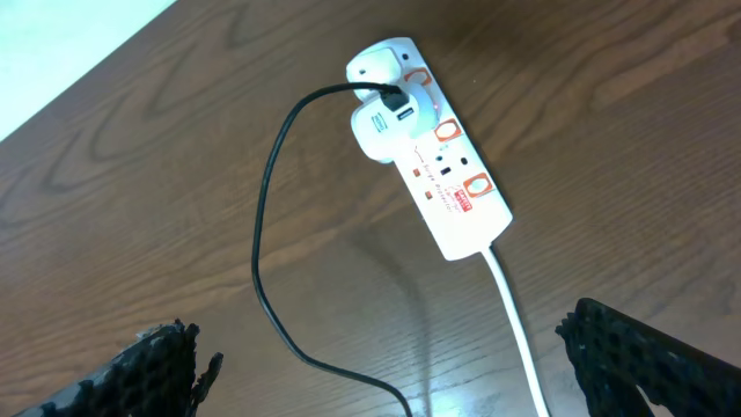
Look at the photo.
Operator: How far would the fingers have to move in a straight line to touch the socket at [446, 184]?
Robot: Distance from the claw tips to the socket at [446, 184] is estimated at 9.3 inches.
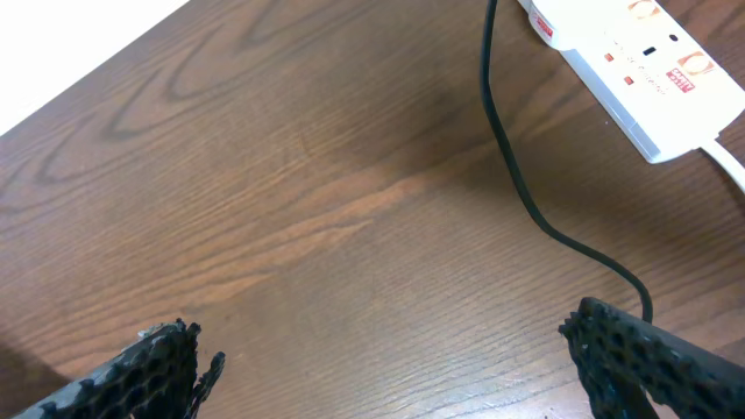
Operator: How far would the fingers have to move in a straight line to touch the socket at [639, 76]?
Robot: Distance from the claw tips to the socket at [639, 76] is estimated at 10.9 inches.
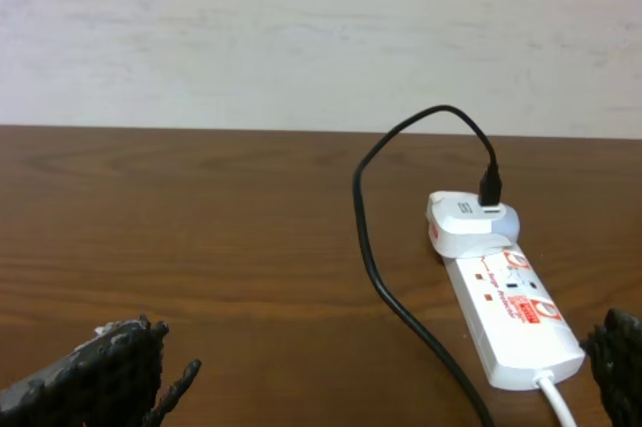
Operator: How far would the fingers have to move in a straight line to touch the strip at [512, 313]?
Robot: Distance from the claw tips to the strip at [512, 313] is estimated at 9.2 inches.
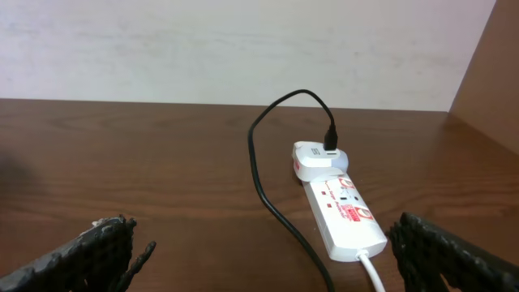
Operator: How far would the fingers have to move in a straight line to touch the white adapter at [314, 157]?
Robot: Distance from the claw tips to the white adapter at [314, 157] is estimated at 10.2 inches.
